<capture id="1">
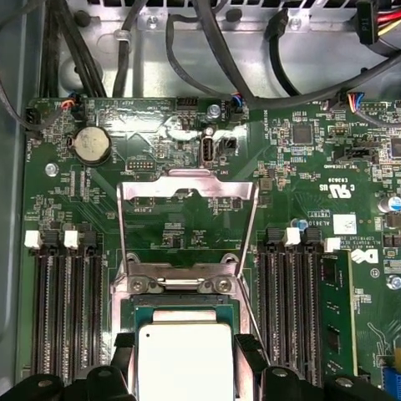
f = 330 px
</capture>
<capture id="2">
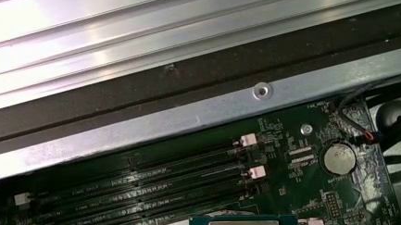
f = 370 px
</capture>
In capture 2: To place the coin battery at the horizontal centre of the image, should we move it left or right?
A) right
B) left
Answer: B
